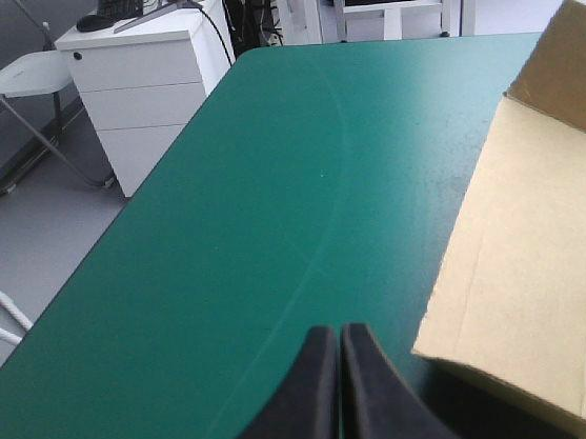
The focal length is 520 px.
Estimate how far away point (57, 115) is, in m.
2.444
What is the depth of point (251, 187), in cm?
48.2
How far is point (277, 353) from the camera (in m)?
0.332
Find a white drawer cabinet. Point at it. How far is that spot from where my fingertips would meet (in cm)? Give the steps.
Where the fingertips would meet: at (339, 363), depth: about 12.0 cm
White drawer cabinet: at (148, 85), depth: about 171.6 cm
Forward = object depth - fingertip depth = 171.6 - 12.0 = 159.6 cm
Right of the fingertips: about -60.3 cm
Down from the fingertips: about -49.4 cm
Straight-line distance = sqrt(forward^2 + right^2 + down^2) = sqrt(159.6^2 + (-60.3)^2 + (-49.4)^2) = 177.6 cm
